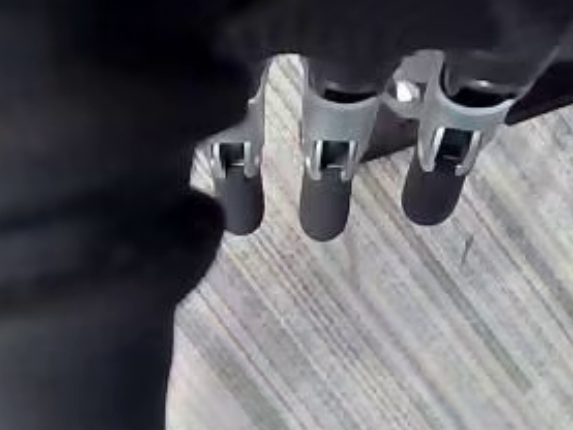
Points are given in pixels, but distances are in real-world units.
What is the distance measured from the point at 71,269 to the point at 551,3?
0.066m

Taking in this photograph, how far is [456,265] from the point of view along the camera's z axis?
0.555 meters

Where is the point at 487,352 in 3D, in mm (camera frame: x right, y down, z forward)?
(182, 125, 556)

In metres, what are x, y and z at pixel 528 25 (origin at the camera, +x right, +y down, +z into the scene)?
(0.033, -0.025, 0.087)

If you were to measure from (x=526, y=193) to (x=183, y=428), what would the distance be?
1.306ft

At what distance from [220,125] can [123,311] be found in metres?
0.021

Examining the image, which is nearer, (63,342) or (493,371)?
(63,342)

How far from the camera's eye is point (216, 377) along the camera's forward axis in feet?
1.985

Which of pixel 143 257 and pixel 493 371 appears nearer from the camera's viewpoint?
pixel 143 257

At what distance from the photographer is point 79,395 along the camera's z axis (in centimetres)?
5.8

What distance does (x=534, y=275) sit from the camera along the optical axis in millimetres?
543

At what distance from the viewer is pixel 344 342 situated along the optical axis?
0.578m

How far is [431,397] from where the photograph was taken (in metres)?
0.569

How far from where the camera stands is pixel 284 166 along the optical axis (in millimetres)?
574

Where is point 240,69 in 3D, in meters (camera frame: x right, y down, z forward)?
(-0.005, -0.015, 0.066)

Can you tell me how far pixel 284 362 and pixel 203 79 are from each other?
1.820ft

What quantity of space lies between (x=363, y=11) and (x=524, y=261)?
0.512 meters

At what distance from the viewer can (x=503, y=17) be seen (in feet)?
0.276

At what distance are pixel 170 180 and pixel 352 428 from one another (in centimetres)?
57.1

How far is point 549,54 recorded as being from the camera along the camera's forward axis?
0.105 m
